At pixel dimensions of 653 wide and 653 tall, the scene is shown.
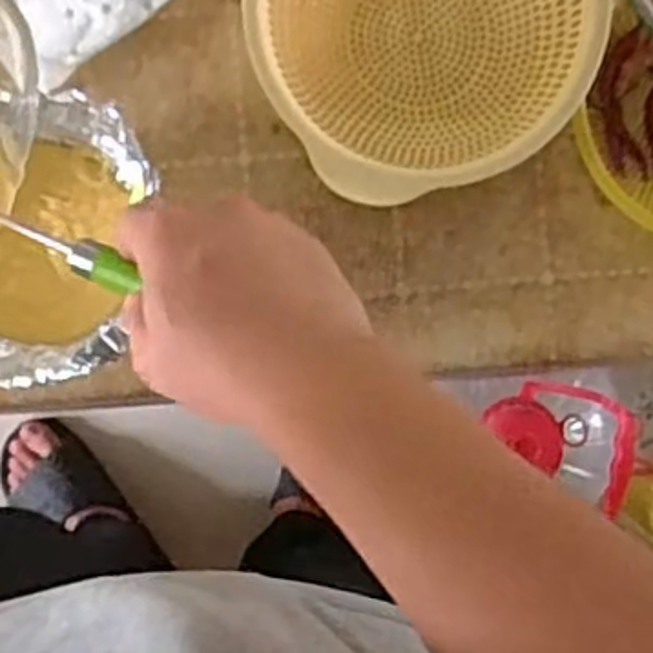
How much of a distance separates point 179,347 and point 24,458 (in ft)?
2.903

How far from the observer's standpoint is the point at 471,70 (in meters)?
0.725

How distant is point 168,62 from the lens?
0.738m

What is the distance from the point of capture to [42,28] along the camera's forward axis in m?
0.721

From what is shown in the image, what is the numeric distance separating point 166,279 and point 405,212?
357mm

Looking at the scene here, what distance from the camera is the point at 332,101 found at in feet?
2.351

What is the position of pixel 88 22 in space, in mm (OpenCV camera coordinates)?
(-154, -196, 714)

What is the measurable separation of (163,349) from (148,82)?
37.7cm

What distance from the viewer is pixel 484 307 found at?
73.5 centimetres

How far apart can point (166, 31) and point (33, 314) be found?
210 mm

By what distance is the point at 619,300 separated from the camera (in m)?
0.731

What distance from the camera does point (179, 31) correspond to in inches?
28.91

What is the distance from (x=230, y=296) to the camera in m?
0.401

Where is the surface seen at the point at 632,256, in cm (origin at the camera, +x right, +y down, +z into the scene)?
(21.1, -4.8, 73.7)

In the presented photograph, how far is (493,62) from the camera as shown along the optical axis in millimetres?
722

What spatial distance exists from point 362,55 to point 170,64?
129mm

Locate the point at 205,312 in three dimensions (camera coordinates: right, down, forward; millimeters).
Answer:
(-45, -5, 400)
